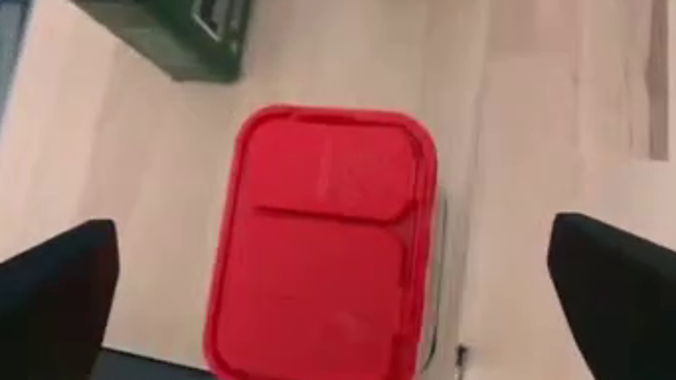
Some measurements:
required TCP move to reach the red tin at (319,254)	Left: 0 cm / down: 2 cm / forward: 3 cm.
